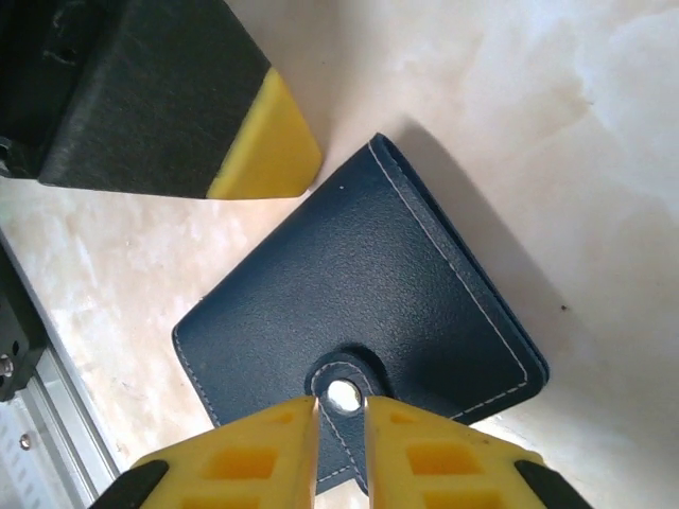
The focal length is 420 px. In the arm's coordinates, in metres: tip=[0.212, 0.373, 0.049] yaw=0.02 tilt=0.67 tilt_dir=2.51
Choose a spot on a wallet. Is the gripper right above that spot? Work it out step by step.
Wallet: pixel (364, 292)
Spot straight below the gripper: (382, 388)
Gap right in the image: about -0.005 m
Gap up in the image: about 0.026 m
Image right, in the arm's axes = (cos(yaw), sin(yaw)) = (cos(0.02), sin(0.02)) = (1.000, 0.020)
Image up, in the arm's axes = (-sin(yaw), cos(yaw)) = (-0.020, 1.000)
Move = gap right * image right + gap up * image up = -0.005 * (1.000, 0.020) + 0.026 * (-0.020, 1.000) = (-0.006, 0.026) m
Target = tip + move = (0.212, 0.373) + (-0.006, 0.026) = (0.206, 0.399) m
Length of the move = sqrt((-0.006)^2 + 0.026^2) = 0.027 m
Lined up (within 0.02 m)? 0.027 >= 0.02, so no
